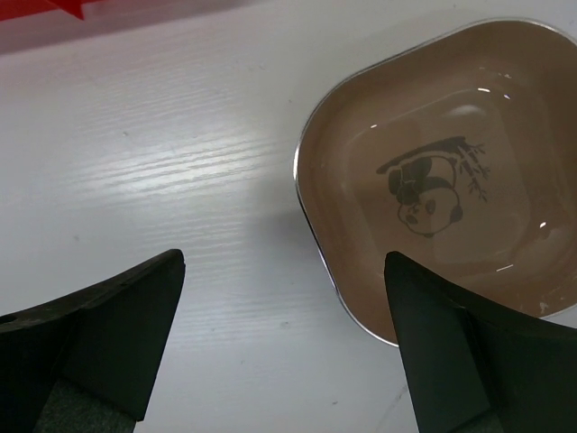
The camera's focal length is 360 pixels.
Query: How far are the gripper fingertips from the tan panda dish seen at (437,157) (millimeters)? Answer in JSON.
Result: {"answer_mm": 109}
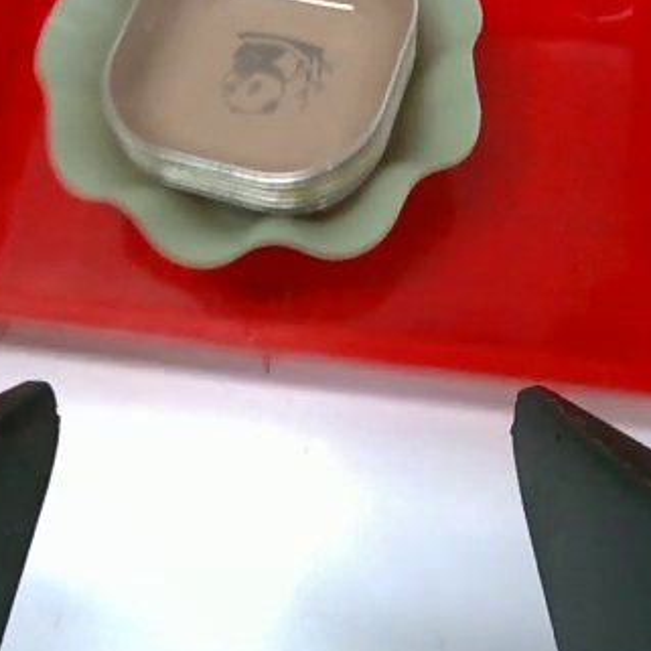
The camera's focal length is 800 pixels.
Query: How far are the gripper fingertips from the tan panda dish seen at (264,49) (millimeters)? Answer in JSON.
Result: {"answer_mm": 321}
